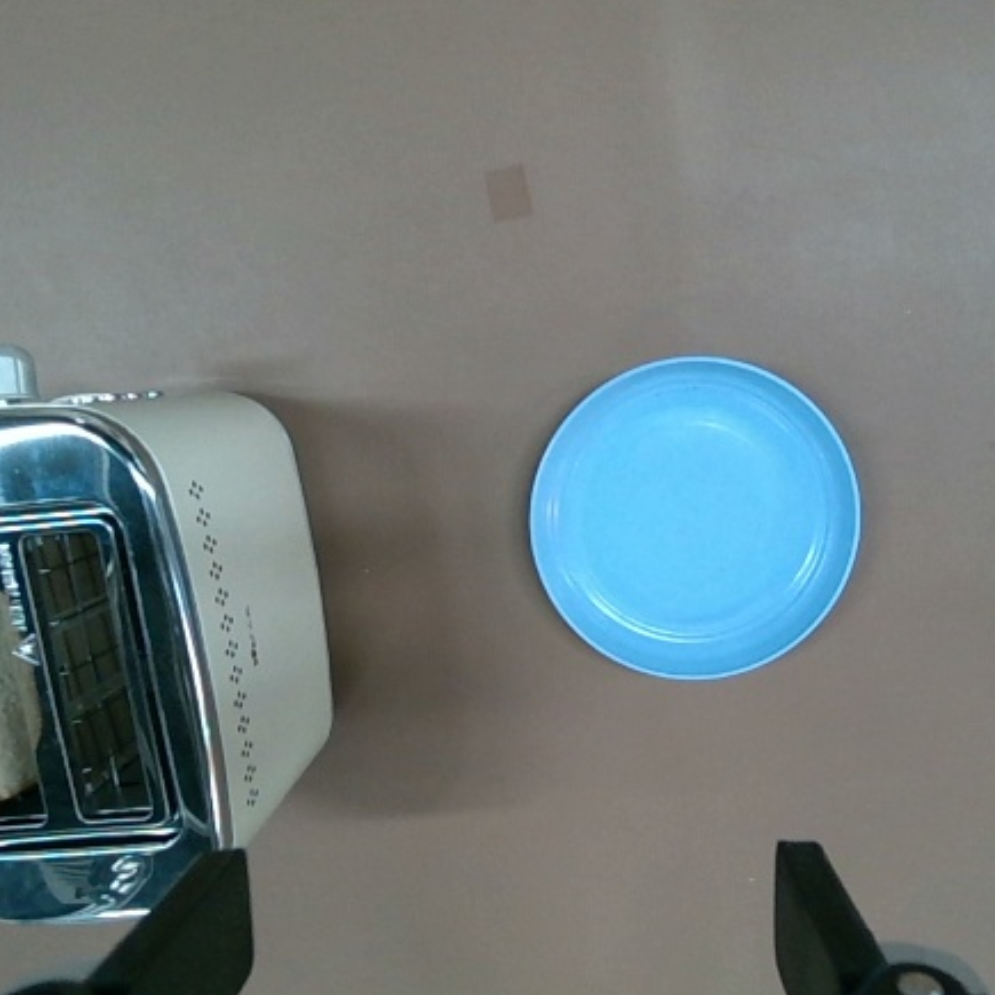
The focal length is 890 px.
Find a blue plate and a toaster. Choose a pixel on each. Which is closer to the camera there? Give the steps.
Blue plate: at (696, 504), depth: about 54.6 cm
Toaster: at (138, 518), depth: about 38.6 cm
Compare the depths: 38.6 < 54.6
Answer: toaster
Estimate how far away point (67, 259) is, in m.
0.544
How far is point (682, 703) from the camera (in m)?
0.580
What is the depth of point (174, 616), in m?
0.396
